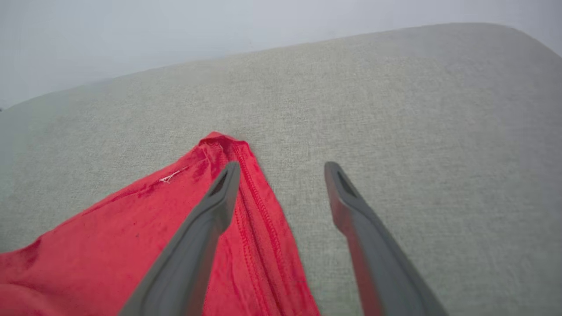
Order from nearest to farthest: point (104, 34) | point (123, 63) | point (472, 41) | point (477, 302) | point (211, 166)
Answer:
point (477, 302)
point (211, 166)
point (472, 41)
point (104, 34)
point (123, 63)

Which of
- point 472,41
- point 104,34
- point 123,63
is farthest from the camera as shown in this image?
point 123,63

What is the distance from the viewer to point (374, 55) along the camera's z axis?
28.1 centimetres

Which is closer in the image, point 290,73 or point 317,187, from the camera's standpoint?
point 317,187

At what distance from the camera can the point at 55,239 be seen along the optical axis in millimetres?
190

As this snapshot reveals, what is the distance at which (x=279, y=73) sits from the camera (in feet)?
0.948

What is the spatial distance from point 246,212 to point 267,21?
1.496 feet

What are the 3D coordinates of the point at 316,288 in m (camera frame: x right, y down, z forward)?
(0.024, 0.086, 0.138)

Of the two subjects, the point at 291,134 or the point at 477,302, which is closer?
the point at 477,302

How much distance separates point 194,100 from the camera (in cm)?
28.4

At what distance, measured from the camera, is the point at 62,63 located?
0.569 metres

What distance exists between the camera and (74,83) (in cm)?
61.9

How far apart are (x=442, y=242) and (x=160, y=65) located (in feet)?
2.203

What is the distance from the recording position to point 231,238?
0.525ft

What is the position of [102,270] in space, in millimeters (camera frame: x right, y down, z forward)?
(-144, 93, 166)

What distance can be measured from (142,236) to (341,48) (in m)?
0.330

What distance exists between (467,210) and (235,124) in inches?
8.51

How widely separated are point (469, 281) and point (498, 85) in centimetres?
21.0

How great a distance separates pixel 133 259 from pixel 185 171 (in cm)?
8.2

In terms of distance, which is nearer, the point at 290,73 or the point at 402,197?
the point at 402,197

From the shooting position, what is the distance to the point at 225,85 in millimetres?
294

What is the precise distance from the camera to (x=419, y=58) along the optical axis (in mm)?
263

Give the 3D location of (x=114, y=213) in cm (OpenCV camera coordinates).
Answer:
(-15.2, 5.4, 19.3)
